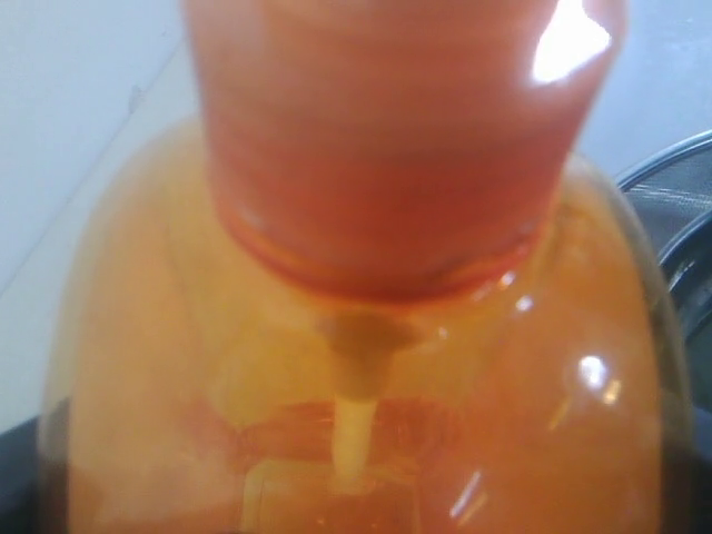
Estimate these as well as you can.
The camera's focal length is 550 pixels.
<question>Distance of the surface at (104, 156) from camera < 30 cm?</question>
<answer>No.</answer>
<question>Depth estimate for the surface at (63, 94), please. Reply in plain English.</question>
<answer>The surface at (63, 94) sits 38.8 cm from the camera.</answer>
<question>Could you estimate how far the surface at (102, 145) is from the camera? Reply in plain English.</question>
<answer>Looking through the camera, the surface at (102, 145) is about 42.3 cm away.</answer>
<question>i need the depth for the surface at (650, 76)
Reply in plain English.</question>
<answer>The range from the camera to the surface at (650, 76) is 30.1 cm.</answer>
